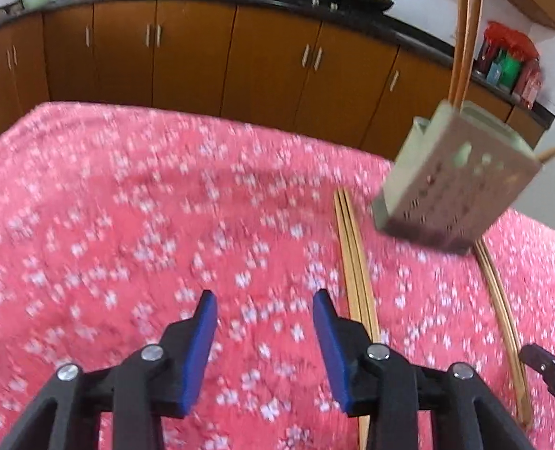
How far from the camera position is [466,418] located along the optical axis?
0.158 feet

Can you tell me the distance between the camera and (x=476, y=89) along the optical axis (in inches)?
45.22

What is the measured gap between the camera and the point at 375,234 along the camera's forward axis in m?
0.273

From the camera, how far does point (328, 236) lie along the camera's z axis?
0.255 m

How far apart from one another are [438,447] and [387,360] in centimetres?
3.1

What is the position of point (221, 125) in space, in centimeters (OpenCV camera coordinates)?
(-7.1, -12.7, 35.0)

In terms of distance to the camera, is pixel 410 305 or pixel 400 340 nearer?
pixel 400 340

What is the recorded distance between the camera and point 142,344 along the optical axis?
0.153 metres

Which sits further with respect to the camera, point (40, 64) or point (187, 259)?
point (40, 64)

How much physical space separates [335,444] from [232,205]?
8.06 inches

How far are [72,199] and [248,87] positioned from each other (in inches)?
49.80

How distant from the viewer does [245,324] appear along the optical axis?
0.182m

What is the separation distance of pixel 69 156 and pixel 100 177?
0.206 ft

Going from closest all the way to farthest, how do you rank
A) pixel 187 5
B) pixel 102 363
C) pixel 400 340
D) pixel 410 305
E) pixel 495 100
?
pixel 102 363, pixel 400 340, pixel 410 305, pixel 187 5, pixel 495 100

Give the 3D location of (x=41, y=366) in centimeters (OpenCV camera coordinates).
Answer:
(-14.4, 8.8, 11.9)

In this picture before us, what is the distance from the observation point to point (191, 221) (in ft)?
0.755

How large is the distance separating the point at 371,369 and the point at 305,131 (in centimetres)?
149.6

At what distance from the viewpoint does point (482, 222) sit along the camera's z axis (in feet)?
0.825

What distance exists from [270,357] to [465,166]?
215 mm

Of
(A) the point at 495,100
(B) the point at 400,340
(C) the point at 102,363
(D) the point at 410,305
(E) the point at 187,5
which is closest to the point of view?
(C) the point at 102,363

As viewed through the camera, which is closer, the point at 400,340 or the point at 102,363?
the point at 102,363

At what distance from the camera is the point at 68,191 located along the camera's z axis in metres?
0.218

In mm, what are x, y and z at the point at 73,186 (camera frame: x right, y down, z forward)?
(-191, -37, 223)
